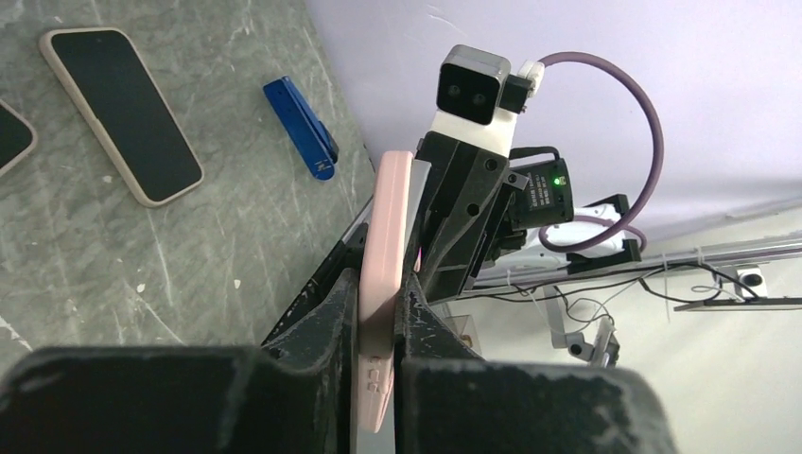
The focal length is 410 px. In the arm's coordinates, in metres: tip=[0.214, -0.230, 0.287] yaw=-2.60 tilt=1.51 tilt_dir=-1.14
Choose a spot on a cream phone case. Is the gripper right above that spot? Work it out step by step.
Cream phone case: at (385, 245)
Where the gripper would land: (4, 358)
Error right in the picture: about -0.018 m (as if seen from straight overhead; perspective puts the point's pixel right of the landing spot)
Error up in the picture: about 0.001 m
Picture right, in the arm's axes = (cos(yaw), sin(yaw)) = (cos(-2.60), sin(-2.60)) = (-0.857, -0.516)
Picture up, in the arm's axes = (-sin(yaw), cos(yaw)) = (0.516, -0.857)
Move = error right * picture right + error up * picture up = -0.018 * (-0.857, -0.516) + 0.001 * (0.516, -0.857) = (0.016, 0.008) m
New position = tip + move = (0.214, -0.230) + (0.016, 0.008) = (0.230, -0.222) m
Length of the move = sqrt(0.016^2 + 0.008^2) = 0.018 m
Lined up (within 0.02 m)? 0.018 < 0.02, so yes
